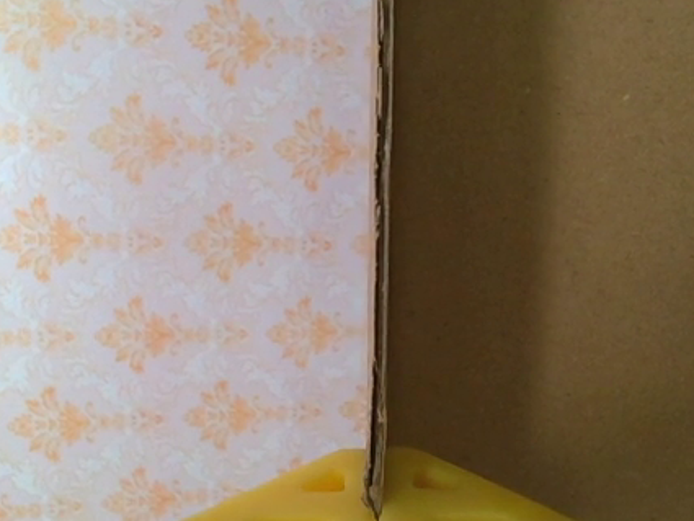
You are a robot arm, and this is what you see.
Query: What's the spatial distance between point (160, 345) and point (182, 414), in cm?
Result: 6.0
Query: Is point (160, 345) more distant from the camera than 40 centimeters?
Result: yes
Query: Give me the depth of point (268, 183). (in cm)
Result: 46.9
